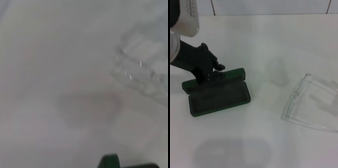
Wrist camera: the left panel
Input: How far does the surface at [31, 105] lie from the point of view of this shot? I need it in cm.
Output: 38.2 cm
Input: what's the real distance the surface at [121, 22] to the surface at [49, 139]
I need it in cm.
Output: 26.4 cm
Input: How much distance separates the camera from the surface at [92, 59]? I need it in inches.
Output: 16.2 in
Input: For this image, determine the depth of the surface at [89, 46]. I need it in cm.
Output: 42.9 cm
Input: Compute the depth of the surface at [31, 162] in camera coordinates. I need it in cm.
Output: 32.8 cm
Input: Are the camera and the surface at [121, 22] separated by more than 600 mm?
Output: nope
